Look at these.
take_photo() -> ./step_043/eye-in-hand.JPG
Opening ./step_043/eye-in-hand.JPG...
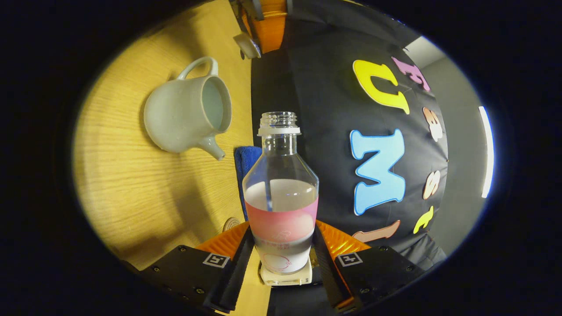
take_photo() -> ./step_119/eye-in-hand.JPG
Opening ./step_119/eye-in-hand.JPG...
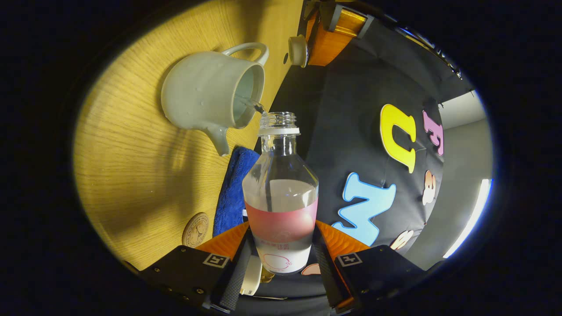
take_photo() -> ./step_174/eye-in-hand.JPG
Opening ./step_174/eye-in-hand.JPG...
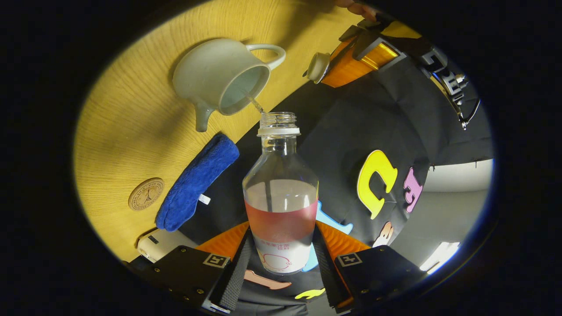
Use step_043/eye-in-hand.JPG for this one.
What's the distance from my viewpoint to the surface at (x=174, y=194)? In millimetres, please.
Approximately 134 millimeters.
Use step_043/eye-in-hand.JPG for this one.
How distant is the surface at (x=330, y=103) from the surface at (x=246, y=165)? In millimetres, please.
About 376 millimeters, straight-line.
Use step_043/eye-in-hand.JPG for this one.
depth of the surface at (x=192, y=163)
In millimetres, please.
182 millimeters from the camera.
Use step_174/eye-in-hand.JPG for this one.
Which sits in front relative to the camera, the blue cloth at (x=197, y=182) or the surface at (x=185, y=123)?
the surface at (x=185, y=123)
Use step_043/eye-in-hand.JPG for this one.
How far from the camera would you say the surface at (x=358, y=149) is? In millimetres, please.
That's 452 millimeters.
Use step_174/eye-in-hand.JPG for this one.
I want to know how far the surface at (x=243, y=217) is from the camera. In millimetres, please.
I'd say 445 millimeters.
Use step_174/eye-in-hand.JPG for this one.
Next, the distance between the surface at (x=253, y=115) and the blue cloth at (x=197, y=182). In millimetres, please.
My estimate is 273 millimeters.
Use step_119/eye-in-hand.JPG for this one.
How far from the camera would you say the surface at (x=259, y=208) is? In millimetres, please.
84 millimeters or so.
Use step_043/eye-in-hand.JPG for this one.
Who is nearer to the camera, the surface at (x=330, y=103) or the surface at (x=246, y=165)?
Looks like the surface at (x=246, y=165).
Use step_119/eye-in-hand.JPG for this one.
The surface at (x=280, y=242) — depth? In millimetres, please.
About 87 millimeters from the camera.
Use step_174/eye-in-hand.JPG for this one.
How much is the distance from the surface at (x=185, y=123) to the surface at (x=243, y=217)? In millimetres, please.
About 401 millimeters.
